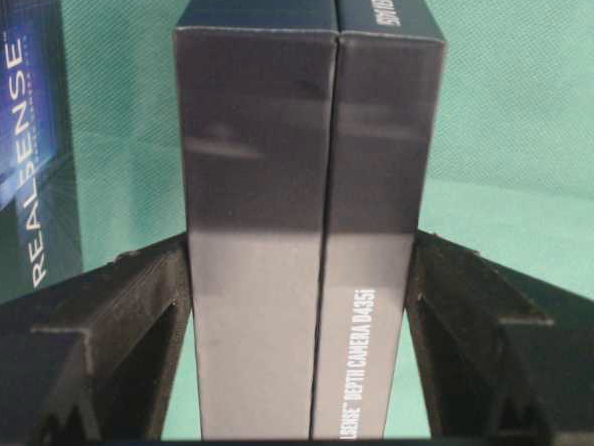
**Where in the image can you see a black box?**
[312, 206]

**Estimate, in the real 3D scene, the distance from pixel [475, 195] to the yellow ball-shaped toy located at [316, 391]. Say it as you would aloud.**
no yellow ball-shaped toy visible

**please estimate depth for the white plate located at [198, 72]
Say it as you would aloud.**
not in frame

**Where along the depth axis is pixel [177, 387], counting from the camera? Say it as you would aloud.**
three hundred millimetres

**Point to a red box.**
not visible

